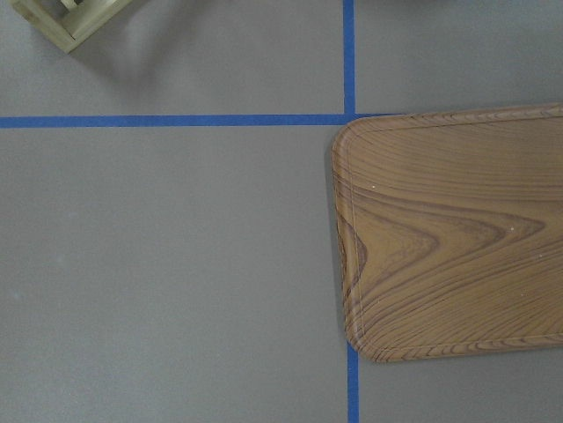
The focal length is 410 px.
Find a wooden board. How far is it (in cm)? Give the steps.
Pixel: (449, 198)
Endpoints: (446, 114), (463, 354)
Apparent size = sqrt((463 - 446)^2 + (354 - 114)^2) = 241 px
Physical size: about 21.0 cm
Depth = focal length * physical size / apparent size = 410 * 21.0 / 241 = 35.7 cm
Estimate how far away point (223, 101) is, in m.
0.37
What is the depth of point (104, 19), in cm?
35.9
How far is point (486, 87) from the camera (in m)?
0.37
